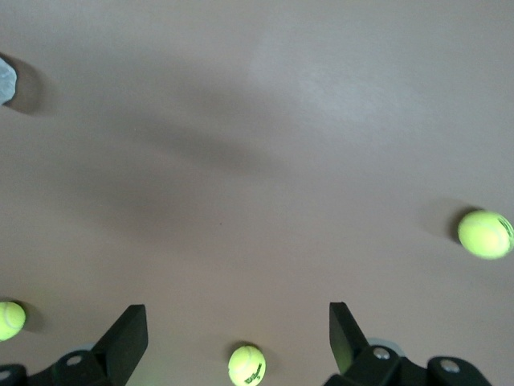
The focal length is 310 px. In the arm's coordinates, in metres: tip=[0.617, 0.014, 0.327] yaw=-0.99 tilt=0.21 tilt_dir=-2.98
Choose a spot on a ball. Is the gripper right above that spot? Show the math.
Ball: pixel (486, 233)
Where the gripper would land: (268, 167)
Gap right in the image ≈ 0.310 m
Gap up in the image ≈ -0.082 m
Image right, in the arm's axes = (cos(yaw), sin(yaw)) = (cos(-0.99), sin(-0.99)) = (0.549, -0.836)
Image up, in the arm's axes = (-sin(yaw), cos(yaw)) = (0.836, 0.549)
Move = gap right · image right + gap up · image up = 0.310 · (0.549, -0.836) + (-0.082) · (0.836, 0.549) = (0.102, -0.304) m
Target = tip + move = (0.617, 0.014) + (0.102, -0.304) = (0.719, -0.290) m
Distance to move = √(0.102² + (-0.304)²) = 0.321 m
Lined up (within 0.02 m)? 0.321 ≥ 0.02, so no
